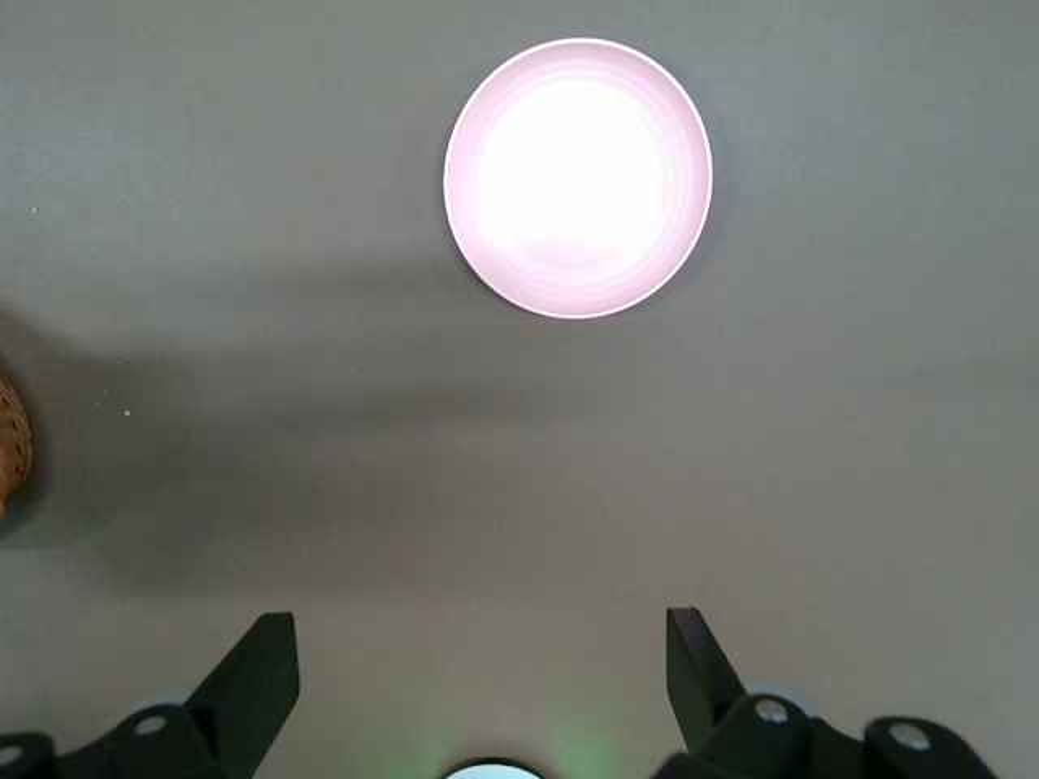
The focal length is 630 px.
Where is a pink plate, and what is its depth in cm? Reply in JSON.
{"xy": [578, 163], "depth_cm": 46.9}
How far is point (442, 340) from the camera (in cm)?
52.2
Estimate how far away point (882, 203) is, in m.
0.475
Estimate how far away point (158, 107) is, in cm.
47.5
